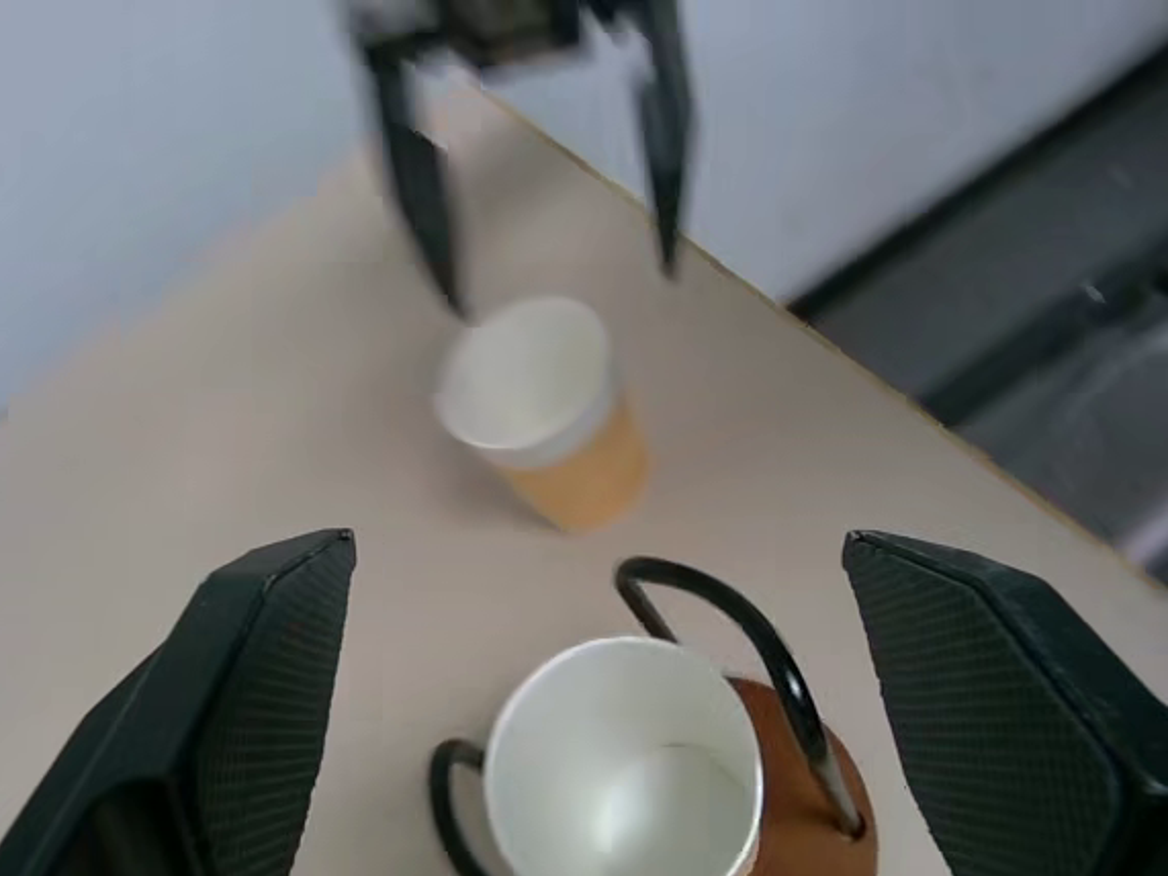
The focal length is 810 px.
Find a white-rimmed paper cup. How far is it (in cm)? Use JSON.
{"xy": [528, 393], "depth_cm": 30.8}
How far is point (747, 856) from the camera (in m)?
0.204
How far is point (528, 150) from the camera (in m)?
0.499
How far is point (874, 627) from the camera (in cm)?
10.0
